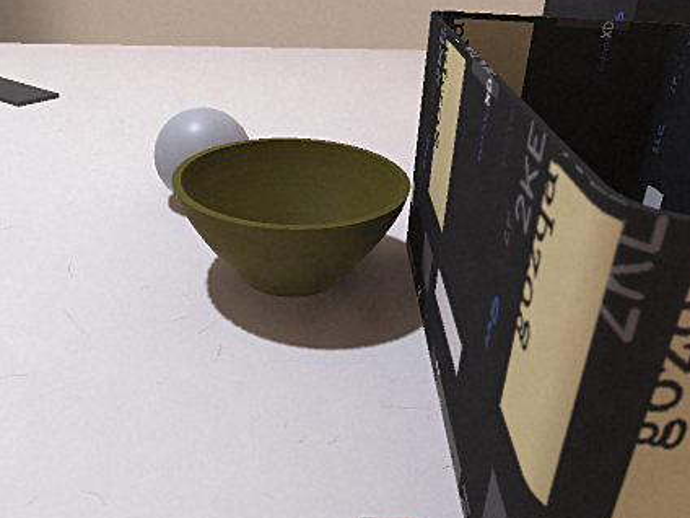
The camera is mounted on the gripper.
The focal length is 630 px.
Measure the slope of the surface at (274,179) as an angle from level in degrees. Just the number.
61
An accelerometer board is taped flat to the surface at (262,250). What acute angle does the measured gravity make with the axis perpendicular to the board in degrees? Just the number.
65
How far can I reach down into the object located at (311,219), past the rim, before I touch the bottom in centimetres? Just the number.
3.6
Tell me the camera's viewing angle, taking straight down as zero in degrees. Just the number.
60
